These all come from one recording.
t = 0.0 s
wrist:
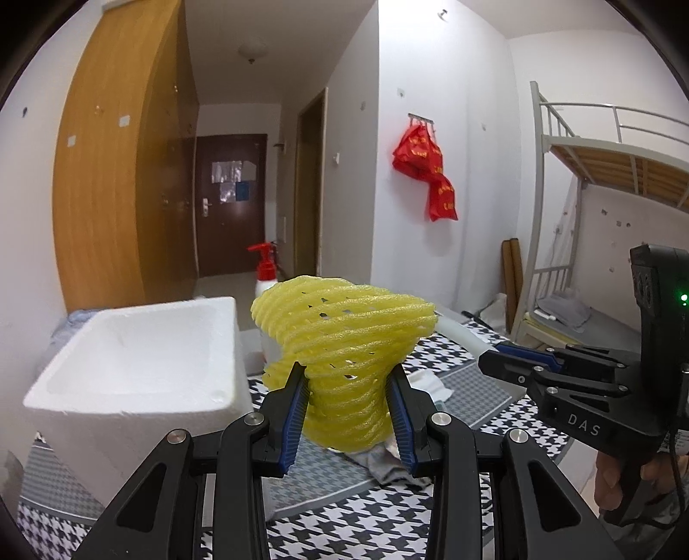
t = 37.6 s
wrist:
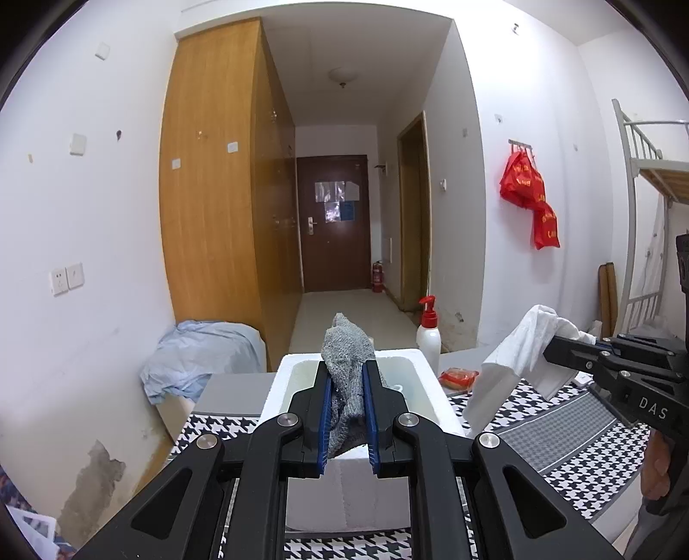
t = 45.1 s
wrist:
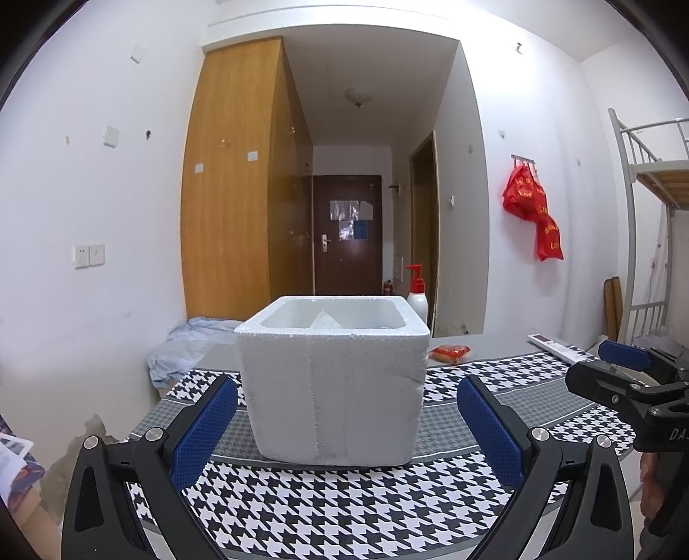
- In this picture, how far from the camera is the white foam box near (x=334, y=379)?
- 0.23 metres
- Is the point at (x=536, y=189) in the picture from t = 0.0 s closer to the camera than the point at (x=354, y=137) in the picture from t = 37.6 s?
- yes
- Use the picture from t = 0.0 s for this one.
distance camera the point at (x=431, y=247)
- 1.64 metres
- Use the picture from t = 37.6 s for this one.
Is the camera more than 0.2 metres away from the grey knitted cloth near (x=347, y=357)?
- no
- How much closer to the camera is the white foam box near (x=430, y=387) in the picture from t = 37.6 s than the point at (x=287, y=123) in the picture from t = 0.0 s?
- 2.52 metres
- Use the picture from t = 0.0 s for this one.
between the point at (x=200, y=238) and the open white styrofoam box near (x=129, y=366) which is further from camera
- the point at (x=200, y=238)
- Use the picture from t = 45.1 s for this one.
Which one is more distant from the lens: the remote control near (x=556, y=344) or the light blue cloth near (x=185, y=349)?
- the light blue cloth
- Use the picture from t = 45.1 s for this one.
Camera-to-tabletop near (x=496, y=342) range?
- 0.59 metres
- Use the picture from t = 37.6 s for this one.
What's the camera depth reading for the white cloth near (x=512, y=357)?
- 0.12 metres
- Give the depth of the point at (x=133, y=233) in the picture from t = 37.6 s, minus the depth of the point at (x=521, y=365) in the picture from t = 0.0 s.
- 0.83 metres
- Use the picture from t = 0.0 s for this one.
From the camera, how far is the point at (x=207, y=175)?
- 3.00 metres
